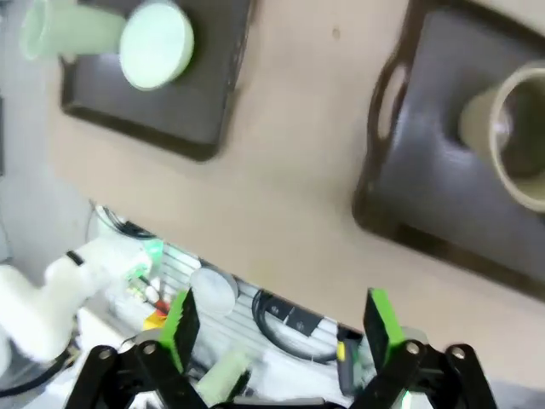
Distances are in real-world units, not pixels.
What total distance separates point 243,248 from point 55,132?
0.497 metres

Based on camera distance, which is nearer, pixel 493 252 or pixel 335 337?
pixel 493 252

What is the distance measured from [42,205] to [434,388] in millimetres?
2959

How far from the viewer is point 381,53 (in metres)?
0.299

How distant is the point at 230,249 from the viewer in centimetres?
45.4

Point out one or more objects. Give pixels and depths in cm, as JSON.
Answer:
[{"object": "mint green bowl", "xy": [156, 44], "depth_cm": 33.5}, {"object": "brown tumbler", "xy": [511, 137], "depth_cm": 26.6}, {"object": "pale green tumbler", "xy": [64, 30], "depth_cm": 28.8}]

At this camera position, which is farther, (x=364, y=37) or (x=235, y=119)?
(x=235, y=119)

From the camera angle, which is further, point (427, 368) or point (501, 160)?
point (501, 160)

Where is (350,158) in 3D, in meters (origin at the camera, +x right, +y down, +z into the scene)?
(0.089, -0.060, 0.350)

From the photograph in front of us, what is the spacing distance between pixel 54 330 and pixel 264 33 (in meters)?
0.588

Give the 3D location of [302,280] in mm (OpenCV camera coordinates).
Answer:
(41, 98, 425)

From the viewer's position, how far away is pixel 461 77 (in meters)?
0.270

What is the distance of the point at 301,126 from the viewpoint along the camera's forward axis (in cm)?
36.0

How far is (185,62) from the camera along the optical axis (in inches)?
13.45

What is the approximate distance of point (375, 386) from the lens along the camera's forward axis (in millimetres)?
78

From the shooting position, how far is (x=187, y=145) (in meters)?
0.414

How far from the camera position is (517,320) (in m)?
0.321

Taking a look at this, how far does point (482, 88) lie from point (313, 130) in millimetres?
205
